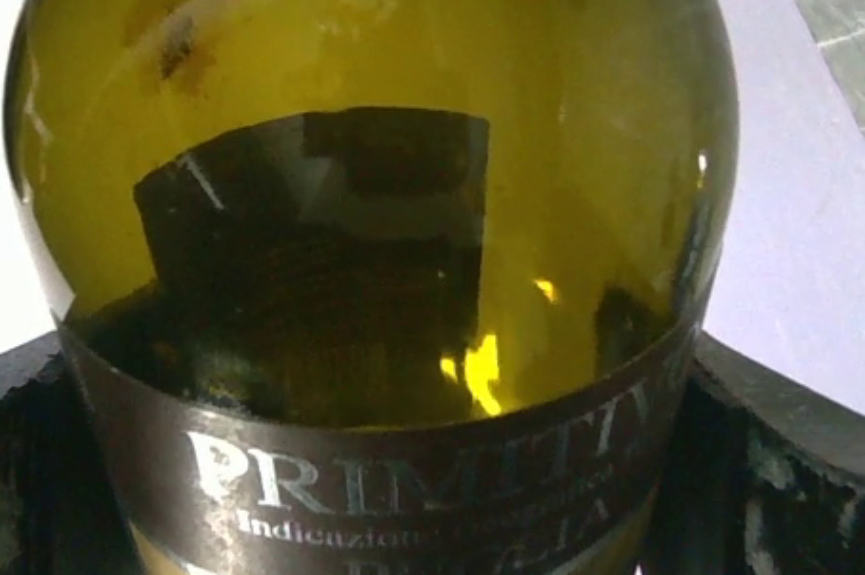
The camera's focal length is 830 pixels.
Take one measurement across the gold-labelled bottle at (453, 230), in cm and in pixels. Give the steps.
Actual size ≈ 6.3 cm
Endpoints: (29, 230), (721, 230)
Apparent size = 721 - 29 = 692 px
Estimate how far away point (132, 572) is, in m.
0.112
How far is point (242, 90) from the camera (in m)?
0.063
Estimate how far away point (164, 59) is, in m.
0.064
